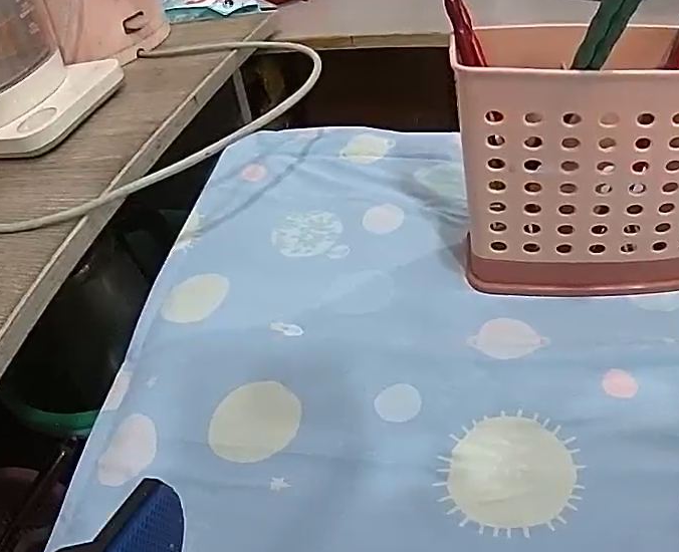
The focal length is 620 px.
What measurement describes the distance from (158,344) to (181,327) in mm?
19

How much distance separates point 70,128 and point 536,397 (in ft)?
1.425

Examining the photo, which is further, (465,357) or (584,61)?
(465,357)

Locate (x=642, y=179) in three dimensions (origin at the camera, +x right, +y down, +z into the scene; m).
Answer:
(0.156, -0.052, 0.292)

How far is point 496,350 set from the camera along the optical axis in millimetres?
332

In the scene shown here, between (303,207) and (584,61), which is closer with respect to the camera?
(584,61)

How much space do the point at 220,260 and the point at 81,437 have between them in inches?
10.72

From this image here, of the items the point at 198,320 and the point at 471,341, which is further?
the point at 198,320

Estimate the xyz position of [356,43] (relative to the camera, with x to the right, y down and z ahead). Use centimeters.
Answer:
(1.3, -24.8, 62.8)

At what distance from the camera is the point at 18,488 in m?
0.552

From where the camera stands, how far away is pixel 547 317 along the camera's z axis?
1.122 feet

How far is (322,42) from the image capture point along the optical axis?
0.637m

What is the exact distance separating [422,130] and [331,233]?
1.380ft

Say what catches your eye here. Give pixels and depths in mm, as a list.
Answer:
- pink perforated utensil holder [615,178]: 295 mm
- pale blue tablecloth [529,499]: 264 mm

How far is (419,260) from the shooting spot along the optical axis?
39.8 cm

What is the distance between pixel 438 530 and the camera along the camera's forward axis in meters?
0.264

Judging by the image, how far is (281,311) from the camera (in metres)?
0.387

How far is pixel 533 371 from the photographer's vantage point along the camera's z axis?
0.316m
